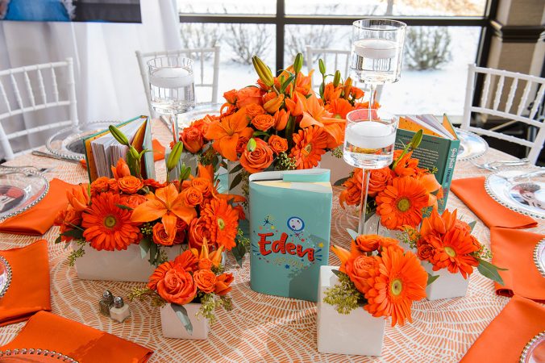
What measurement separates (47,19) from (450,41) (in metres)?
2.64

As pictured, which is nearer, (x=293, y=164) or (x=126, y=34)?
(x=293, y=164)

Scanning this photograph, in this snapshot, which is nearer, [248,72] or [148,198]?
[148,198]

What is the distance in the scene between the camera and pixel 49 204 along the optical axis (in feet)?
4.52

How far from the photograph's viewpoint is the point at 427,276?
0.85 meters

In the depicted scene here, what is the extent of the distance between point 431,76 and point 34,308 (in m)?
3.44

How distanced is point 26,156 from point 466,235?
137 cm

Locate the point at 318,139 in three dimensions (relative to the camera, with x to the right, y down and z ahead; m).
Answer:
(0.10, -0.09, 1.13)

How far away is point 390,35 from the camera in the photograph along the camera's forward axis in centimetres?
122

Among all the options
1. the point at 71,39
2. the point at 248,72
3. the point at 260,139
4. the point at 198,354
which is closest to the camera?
the point at 198,354

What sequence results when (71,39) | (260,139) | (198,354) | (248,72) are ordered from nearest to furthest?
(198,354)
(260,139)
(71,39)
(248,72)

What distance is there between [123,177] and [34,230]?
1.24ft

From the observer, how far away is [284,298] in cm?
108

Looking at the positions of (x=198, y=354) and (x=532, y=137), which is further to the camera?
(x=532, y=137)

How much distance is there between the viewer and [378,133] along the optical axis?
96 cm

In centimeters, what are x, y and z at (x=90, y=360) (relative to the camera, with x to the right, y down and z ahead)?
(-32, 32, 91)

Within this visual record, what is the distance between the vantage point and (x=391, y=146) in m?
0.97

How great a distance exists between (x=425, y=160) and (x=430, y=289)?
304 millimetres

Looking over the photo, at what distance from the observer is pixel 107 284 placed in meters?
1.11

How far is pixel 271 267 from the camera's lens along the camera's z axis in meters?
1.06

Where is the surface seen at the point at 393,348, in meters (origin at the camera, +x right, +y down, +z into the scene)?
(0.22, 0.31, 0.95)

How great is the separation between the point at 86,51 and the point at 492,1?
92.1 inches

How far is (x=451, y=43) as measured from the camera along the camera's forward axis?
3.72 meters
